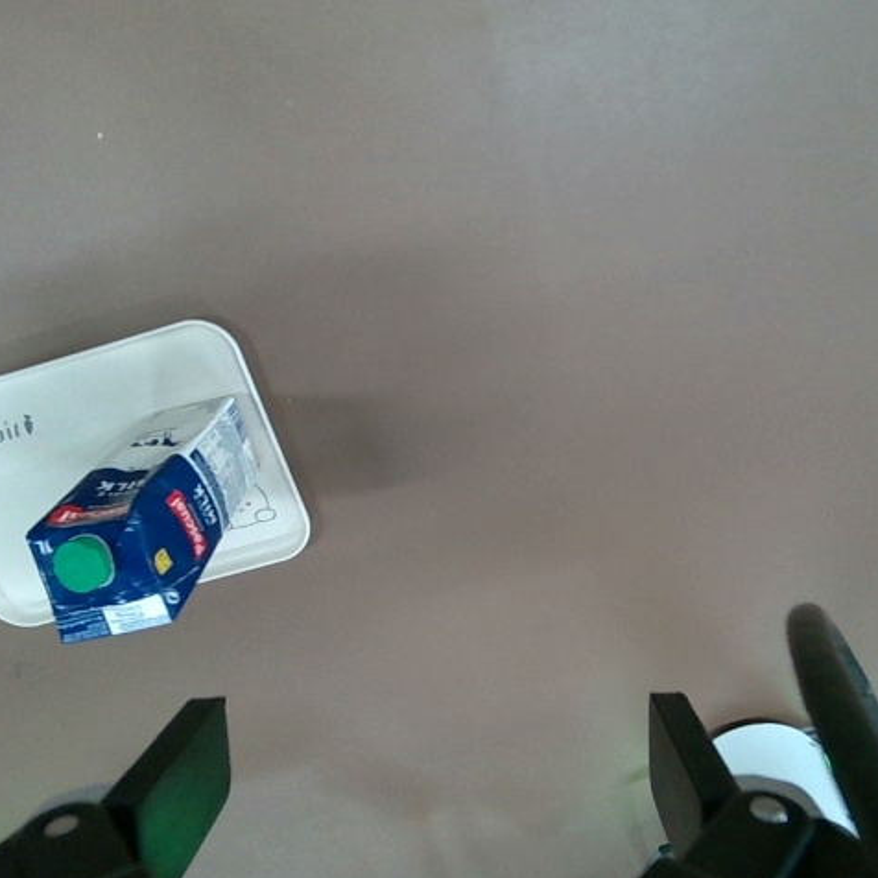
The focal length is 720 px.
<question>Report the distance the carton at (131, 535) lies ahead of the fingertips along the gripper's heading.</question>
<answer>24.3 centimetres</answer>
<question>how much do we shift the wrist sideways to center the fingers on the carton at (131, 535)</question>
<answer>left: 18.9 centimetres</answer>
